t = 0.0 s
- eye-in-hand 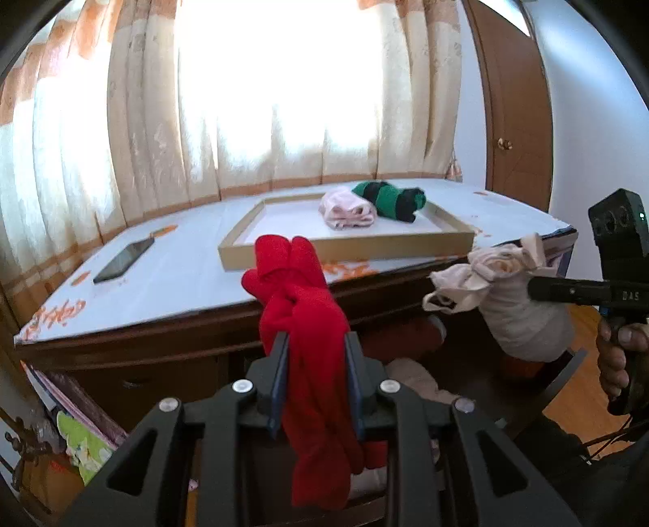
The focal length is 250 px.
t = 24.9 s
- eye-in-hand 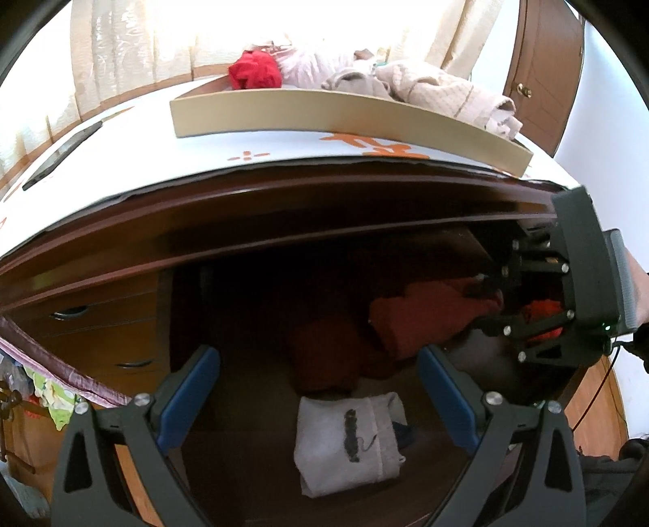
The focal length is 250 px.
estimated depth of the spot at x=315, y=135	14.3 centimeters
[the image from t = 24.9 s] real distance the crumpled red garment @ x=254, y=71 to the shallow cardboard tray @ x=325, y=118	11.1 centimeters
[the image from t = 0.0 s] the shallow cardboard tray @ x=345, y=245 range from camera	26.7 centimeters
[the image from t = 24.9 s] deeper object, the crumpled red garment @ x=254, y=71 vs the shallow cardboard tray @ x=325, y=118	The crumpled red garment
